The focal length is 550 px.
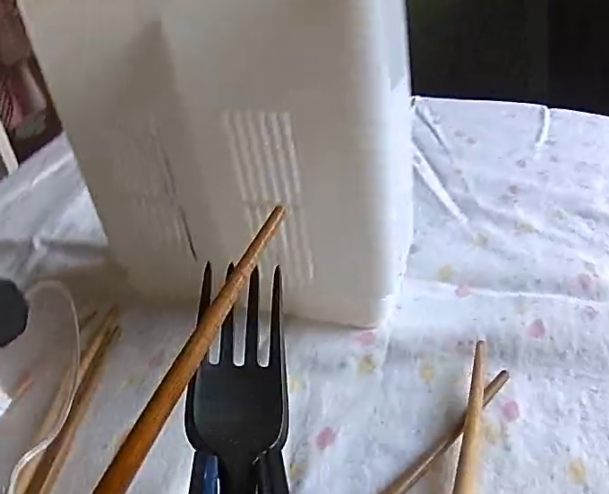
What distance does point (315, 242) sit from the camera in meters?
0.21

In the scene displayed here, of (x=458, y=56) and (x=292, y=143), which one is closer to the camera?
(x=292, y=143)

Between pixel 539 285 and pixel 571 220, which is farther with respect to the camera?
pixel 571 220

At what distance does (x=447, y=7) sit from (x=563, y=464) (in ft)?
5.75

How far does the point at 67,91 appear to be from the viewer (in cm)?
20.3

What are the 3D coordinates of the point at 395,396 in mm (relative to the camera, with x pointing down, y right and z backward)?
(54, 35, -199)

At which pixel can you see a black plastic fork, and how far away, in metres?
[238, 376], 0.136 metres

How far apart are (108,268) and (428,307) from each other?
16.9 centimetres

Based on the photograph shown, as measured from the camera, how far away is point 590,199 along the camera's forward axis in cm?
30.2

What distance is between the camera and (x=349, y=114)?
173 millimetres

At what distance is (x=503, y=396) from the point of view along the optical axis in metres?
0.19

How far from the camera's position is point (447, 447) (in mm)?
177

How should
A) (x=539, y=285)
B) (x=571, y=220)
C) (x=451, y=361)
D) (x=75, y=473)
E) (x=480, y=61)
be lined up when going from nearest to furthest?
(x=75, y=473) → (x=451, y=361) → (x=539, y=285) → (x=571, y=220) → (x=480, y=61)

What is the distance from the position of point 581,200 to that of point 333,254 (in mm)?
182

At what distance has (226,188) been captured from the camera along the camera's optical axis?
0.21m

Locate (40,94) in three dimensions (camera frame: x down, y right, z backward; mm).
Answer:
(-419, -659, -1278)

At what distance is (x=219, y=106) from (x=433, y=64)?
1.75 metres

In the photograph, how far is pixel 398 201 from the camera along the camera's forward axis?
0.21 m
